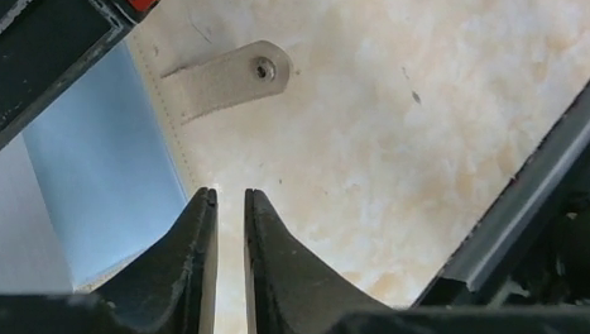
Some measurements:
I'm trying to figure out if pixel <94, 185> or pixel <571, 270> is closer to the camera. Which?
Pixel <94, 185>
Looking at this photo, what's the depth of pixel <286, 106>? In cm, please. Roughly is fine. Say it as you would aloud.
Twenty-five centimetres
What distance is pixel <139, 82> from the camera at? In cm, please. Roughly is fine. Say it as you would aloud.
Twenty centimetres
Checking: how far is pixel <569, 146> from my camera right now? In cm, please. Roughly is fine. Say it as you would aloud.
Thirty-seven centimetres
Let me know the depth of pixel <575, 151>. In cm, please. Roughly is fine. Say it as you would aloud.
Thirty-seven centimetres
